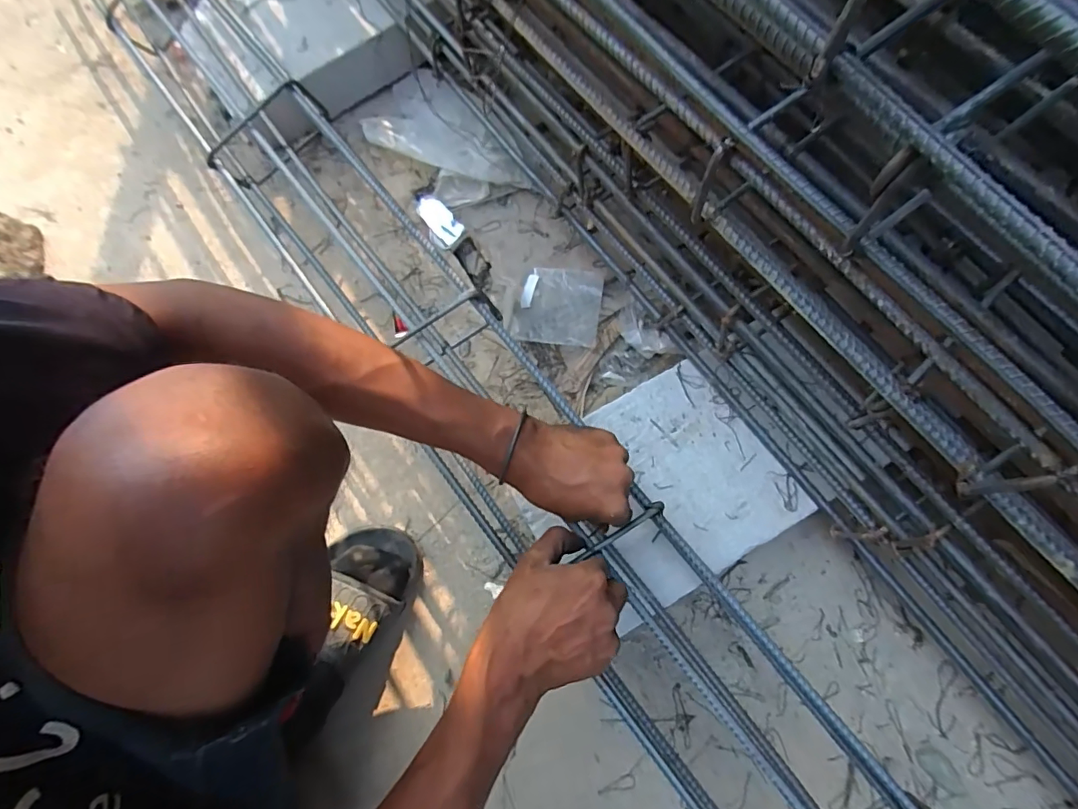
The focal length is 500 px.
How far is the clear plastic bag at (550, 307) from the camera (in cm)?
64.6
